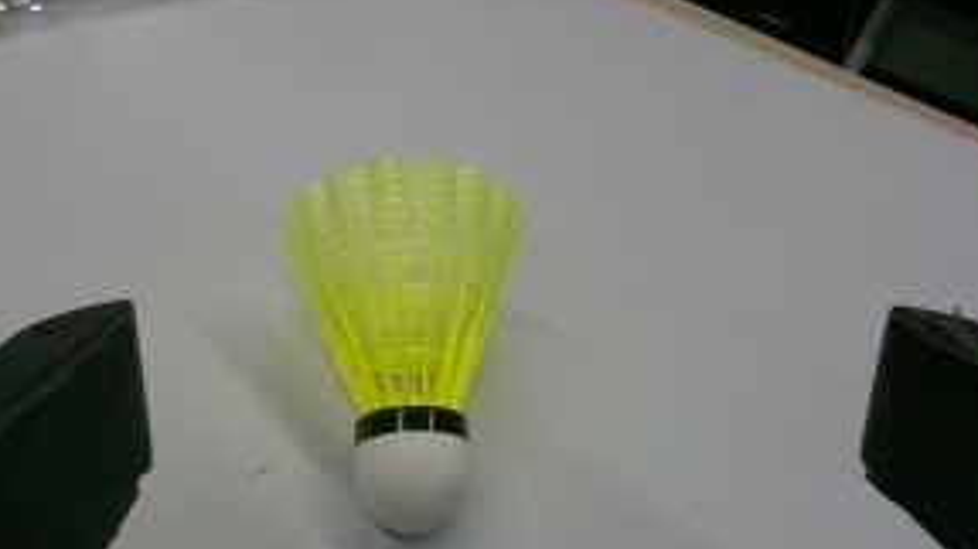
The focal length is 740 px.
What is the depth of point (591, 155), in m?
0.311
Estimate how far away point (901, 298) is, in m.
0.269
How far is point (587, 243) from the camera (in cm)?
26.5
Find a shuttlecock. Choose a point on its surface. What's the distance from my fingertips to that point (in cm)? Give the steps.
Where the fingertips would meet: pixel (500, 325), depth ≈ 11.2 cm
Shuttlecock: pixel (400, 230), depth ≈ 17.6 cm
Ahead = object depth − fingertip depth = 17.6 − 11.2 = 6.4 cm
Right of the fingertips ≈ -1.9 cm
Down from the fingertips ≈ -1.9 cm
Straight-line distance = √(ahead² + right² + down²) = √(6.4² + (-1.9)² + (-1.9)²) = 6.9 cm
